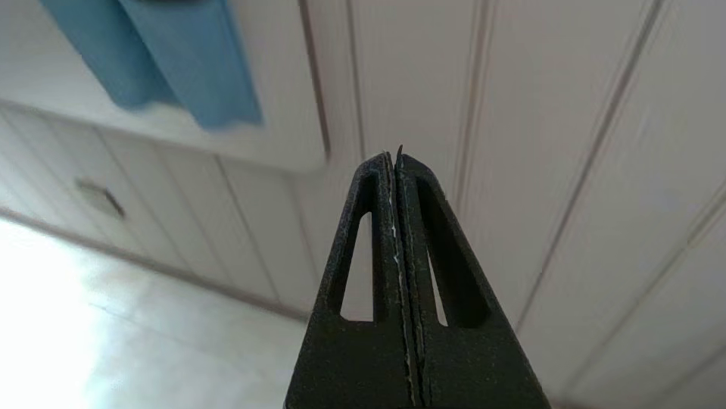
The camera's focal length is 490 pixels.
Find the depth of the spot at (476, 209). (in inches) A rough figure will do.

24

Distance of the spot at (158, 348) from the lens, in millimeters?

1141

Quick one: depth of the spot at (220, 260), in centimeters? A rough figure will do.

106

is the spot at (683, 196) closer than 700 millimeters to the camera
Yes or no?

Yes

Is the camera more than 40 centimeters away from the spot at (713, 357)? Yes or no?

Yes

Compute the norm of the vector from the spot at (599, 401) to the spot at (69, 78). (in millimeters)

1028

